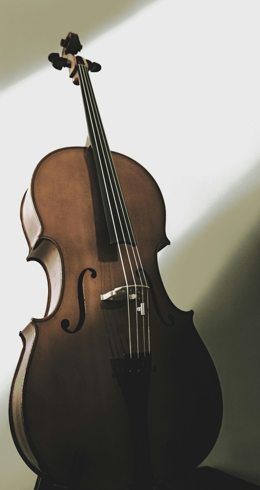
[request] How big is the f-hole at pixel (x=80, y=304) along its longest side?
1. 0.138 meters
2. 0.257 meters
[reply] 1
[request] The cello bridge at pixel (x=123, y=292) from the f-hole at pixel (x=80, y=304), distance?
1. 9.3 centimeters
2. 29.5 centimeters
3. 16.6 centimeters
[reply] 1
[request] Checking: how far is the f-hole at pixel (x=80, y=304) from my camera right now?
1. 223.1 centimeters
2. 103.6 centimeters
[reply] 2
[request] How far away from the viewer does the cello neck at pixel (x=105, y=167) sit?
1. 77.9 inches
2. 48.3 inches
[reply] 2
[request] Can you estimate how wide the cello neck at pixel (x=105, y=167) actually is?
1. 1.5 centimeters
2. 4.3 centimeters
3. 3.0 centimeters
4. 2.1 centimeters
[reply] 2
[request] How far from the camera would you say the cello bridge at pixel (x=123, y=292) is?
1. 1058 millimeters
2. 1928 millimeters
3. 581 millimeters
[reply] 1
